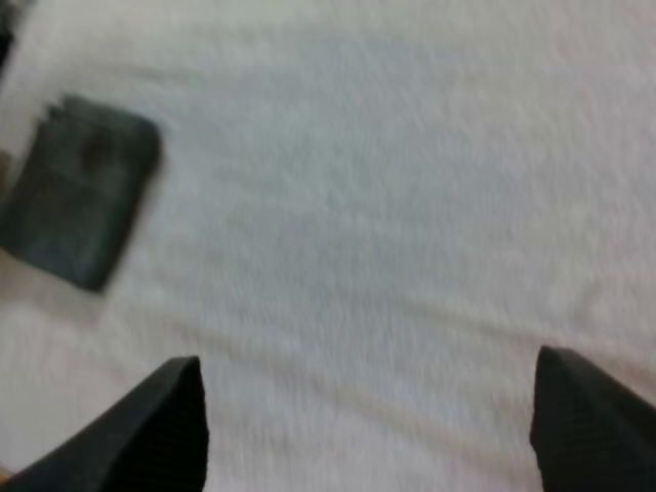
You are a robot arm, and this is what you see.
Which one is less deep in the scene, the spot at (x=373, y=192) or the spot at (x=201, y=133)? -> the spot at (x=373, y=192)
Depth estimate for the spot at (x=324, y=144), please. No need to be exact. -> roughly 19 inches
Give me the depth of the spot at (x=1, y=345). No need to be exact. -> roughly 22 inches
Estimate the camera's range to the spot at (x=87, y=420). No need to be exact. -> roughly 19 inches
At what distance from the camera does the spot at (x=263, y=358) appear? No need to be exact. -> roughly 18 inches
So how far away from us is the spot at (x=314, y=78) in this picture? No need to be exact. -> roughly 20 inches
How far does the spot at (x=373, y=192) sit from the spot at (x=263, y=358)? No need to be exact. -> roughly 6 inches
